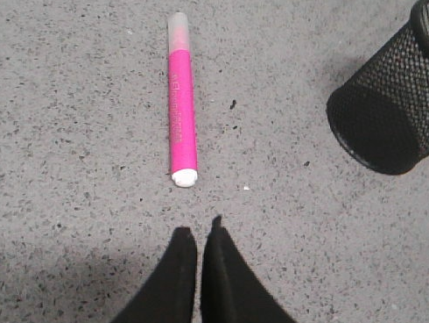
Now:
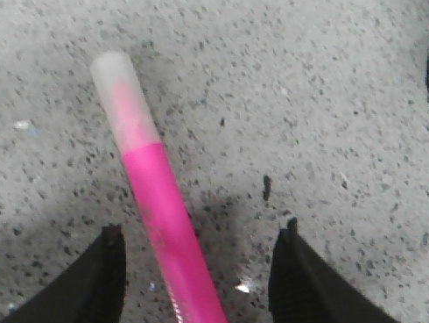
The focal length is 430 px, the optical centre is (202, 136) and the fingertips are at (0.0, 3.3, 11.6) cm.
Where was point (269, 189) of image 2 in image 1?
[234, 105]
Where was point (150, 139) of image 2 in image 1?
[186, 50]
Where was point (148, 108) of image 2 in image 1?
[188, 44]
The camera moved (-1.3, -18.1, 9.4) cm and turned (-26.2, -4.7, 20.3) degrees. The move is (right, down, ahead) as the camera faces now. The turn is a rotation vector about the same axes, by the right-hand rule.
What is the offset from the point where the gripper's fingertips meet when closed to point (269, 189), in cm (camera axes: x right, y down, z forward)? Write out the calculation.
Match in image 1: (234, 105)
Lens distortion: small
Without the rotation = (234, 105) rotated by (26.2, 4.7, -20.3) degrees = (224, -131)
Parallax in y = -131 - 189 = -320 px
Pixels from centre = -131 - 136 = -267 px
Depth = (focal length · move down - pixels from centre · move ahead) / parallax = (430 · (-18.1) - (-267) · 9.4) / (-320) = (-7783 - (-2509.8)) / (-320) = -5273.2 / (-320) = 16.5 cm
Right of the camera = (x - centre x) · depth / focal length = (269 - 202) · 16.5 / 430 = 2.6 cm
Down from the camera = (y - centre y) · depth / focal length = (189 - 136) · 16.5 / 430 = 2.0 cm
Offset = (right, down, depth) - fingertips = (2.6, 2.0, 16.5) - (0.0, 3.3, 11.6) = (2.6, -1.3, 4.9) cm
Between the fingers? no
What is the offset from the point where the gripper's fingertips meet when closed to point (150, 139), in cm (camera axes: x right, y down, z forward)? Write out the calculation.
Match in image 1: (186, 50)
Lens distortion: small
Without the rotation = (186, 50) rotated by (26.2, 4.7, -20.3) degrees = (146, -180)
Parallax in y = -180 - 139 = -319 px
Pixels from centre = -180 - 136 = -316 px
Depth = (focal length · move down - pixels from centre · move ahead) / parallax = (430 · (-18.1) - (-316) · 9.4) / (-319) = (-7783 - (-2970.4)) / (-319) = -4812.6 / (-319) = 15.1 cm
Right of the camera = (x - centre x) · depth / focal length = (150 - 202) · 15.1 / 430 = -1.8 cm
Down from the camera = (y - centre y) · depth / focal length = (139 - 136) · 15.1 / 430 = 0.1 cm
Offset = (right, down, depth) - fingertips = (-1.8, 0.1, 15.1) - (0.0, 3.3, 11.6) = (-1.8, -3.2, 3.5) cm
Between the fingers? no
